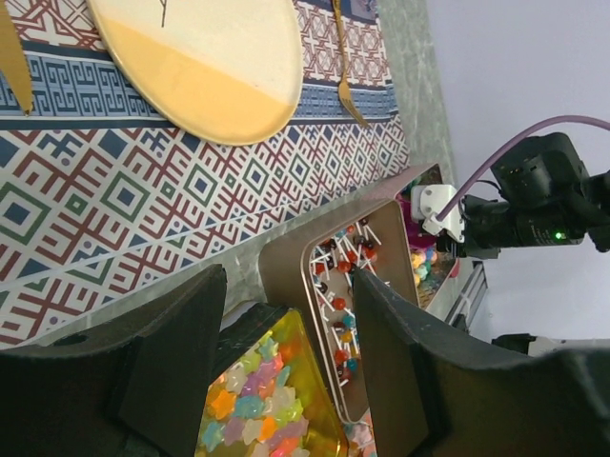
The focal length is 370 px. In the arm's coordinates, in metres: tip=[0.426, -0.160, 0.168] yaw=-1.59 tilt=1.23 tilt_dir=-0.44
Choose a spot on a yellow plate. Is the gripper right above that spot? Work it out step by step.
Yellow plate: at (216, 66)
Spot straight below the gripper: (125, 278)
Gap right in the picture ≈ 0.053 m
Gap up in the picture ≈ 0.174 m
Picture right, in the arm's axes = (cos(yaw), sin(yaw)) = (cos(-1.59), sin(-1.59)) = (-0.019, -1.000)
Picture up, in the arm's axes = (-sin(yaw), cos(yaw)) = (1.000, -0.019)
Move = gap right · picture right + gap up · picture up = 0.053 · (-0.019, -1.000) + 0.174 · (1.000, -0.019) = (0.173, -0.056) m
Goal = tip + move = (0.426, -0.160) + (0.173, -0.056) = (0.599, -0.216) m
Distance to move = √(0.173² + (-0.056)²) = 0.182 m
Lined up (within 0.02 m)? 0.182 ≥ 0.02, so no
